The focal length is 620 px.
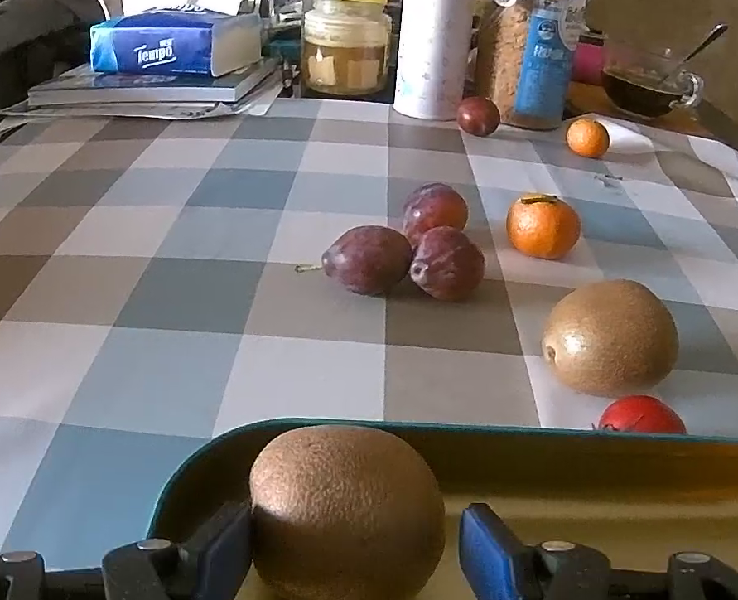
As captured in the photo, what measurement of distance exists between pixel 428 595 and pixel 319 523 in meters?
0.052

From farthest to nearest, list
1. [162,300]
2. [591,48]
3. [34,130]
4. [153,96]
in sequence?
[591,48] → [153,96] → [34,130] → [162,300]

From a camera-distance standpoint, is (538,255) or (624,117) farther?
(624,117)

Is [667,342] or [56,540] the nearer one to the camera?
[56,540]

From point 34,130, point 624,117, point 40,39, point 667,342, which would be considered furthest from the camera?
point 40,39

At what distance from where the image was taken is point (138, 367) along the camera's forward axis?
9.89 inches

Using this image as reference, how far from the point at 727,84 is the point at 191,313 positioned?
73.26 inches

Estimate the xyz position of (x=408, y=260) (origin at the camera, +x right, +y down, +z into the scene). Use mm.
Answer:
(19, -19, 298)

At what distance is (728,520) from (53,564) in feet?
0.796

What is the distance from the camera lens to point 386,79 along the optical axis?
2.027 feet

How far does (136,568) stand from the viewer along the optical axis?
0.279 ft

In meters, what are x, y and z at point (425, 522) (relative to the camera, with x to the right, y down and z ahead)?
(0.015, 0.058, 0.155)

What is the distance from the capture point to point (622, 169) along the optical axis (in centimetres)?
51.1

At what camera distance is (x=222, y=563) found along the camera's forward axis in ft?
0.352

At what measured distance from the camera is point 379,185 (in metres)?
0.422

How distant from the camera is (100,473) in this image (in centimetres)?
20.2

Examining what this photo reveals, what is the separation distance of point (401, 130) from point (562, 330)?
0.328 metres

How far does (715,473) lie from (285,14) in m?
0.788

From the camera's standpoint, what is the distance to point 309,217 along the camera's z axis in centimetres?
37.4

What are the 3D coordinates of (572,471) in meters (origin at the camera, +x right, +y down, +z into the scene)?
(0.069, 0.056, 0.194)

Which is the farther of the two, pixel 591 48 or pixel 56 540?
pixel 591 48

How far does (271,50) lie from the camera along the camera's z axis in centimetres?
73.7

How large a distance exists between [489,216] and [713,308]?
154mm
